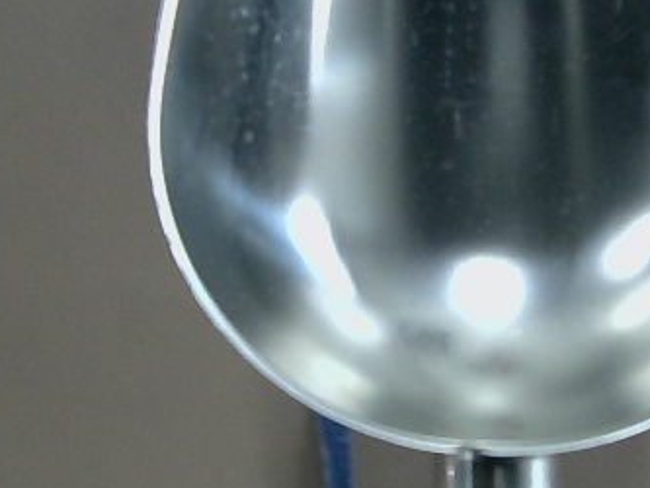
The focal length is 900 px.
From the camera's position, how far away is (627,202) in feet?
0.51

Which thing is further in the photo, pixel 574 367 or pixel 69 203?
pixel 69 203

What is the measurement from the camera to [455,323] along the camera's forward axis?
15.2 cm

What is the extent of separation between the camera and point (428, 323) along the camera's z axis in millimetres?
152

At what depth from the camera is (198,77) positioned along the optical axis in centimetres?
14.8

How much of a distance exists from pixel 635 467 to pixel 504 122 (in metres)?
0.11

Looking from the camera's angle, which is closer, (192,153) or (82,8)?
(192,153)

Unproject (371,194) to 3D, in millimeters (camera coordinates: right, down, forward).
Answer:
(8, -9, 159)

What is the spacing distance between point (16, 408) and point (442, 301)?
15.0 cm

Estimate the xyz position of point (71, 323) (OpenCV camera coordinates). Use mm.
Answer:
(-68, 22, 253)

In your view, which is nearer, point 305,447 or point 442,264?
point 442,264

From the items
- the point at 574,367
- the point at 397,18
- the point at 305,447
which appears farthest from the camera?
the point at 305,447

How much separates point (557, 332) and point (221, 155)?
0.06 m

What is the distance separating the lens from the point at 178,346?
24.7 centimetres

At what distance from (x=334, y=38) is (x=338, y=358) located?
5.7 cm

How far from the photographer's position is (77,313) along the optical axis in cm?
25.3

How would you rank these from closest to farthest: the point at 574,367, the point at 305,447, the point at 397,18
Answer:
the point at 574,367 → the point at 397,18 → the point at 305,447

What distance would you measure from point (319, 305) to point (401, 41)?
0.163 ft

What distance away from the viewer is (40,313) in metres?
0.26

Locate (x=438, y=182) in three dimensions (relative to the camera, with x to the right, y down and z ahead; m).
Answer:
(0.020, -0.011, 0.158)

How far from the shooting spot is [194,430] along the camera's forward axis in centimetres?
24.6

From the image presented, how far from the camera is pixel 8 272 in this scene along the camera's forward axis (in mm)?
257

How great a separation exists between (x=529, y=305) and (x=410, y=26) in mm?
54
